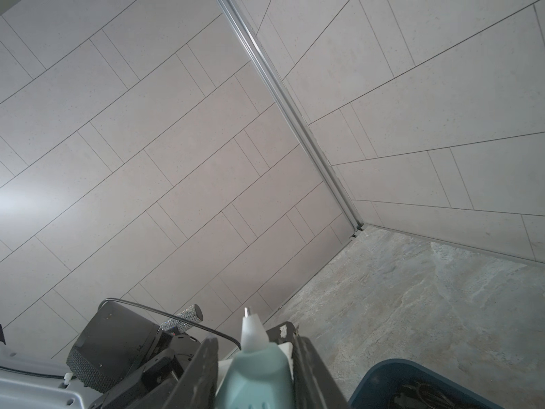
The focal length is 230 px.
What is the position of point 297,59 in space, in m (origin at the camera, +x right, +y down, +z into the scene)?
(0.053, -0.306, 0.546)

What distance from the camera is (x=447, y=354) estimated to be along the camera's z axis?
34.9cm

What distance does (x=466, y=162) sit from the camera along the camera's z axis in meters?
0.38

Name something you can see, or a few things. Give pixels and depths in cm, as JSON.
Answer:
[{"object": "mint glue gun", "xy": [252, 375], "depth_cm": 6.1}]

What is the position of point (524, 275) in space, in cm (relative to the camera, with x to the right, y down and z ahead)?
(37.8, 10.0, 37.3)

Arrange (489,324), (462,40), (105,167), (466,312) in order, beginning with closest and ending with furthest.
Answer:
(462,40) < (489,324) < (466,312) < (105,167)

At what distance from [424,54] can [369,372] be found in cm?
41.4

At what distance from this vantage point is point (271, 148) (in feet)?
2.32

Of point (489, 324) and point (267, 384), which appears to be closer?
point (267, 384)

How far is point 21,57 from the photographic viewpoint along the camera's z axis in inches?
20.26

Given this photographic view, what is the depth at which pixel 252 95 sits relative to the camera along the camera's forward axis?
68.1 cm

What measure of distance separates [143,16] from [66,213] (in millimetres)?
515

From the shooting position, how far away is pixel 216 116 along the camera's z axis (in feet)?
2.15

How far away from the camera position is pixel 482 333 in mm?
346

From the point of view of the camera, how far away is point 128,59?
582mm

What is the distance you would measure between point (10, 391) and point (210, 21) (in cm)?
77.7

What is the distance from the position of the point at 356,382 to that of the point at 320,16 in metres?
0.60

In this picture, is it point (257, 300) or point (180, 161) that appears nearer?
point (180, 161)
